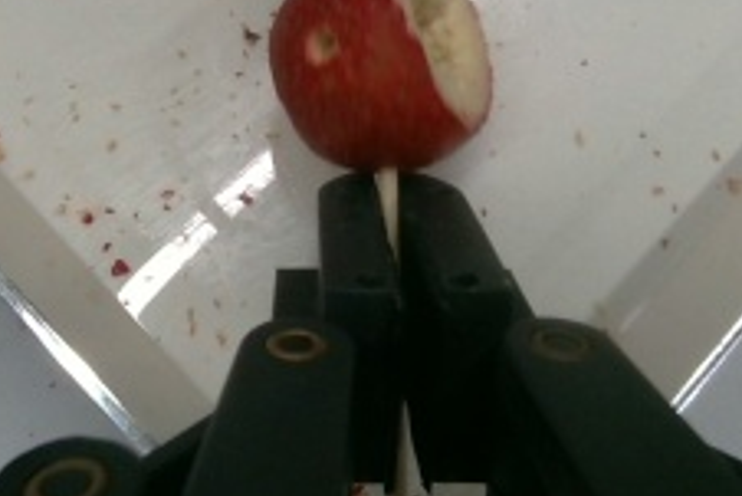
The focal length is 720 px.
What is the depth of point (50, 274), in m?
0.10
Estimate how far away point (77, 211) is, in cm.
11.2
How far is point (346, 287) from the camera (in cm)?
7.7
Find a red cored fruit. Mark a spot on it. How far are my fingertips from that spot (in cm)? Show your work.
Where the fingertips would meet: at (370, 237), depth: about 11.4 cm
Red cored fruit: at (379, 47), depth: about 8.3 cm
Forward = object depth - fingertip depth = 8.3 - 11.4 = -3.1 cm
Right of the fingertips: about -0.1 cm
Down from the fingertips: about -2.4 cm
Total distance = sqrt(forward^2 + right^2 + down^2) = sqrt((-3.1)^2 + (-0.1)^2 + (-2.4)^2) = 3.9 cm
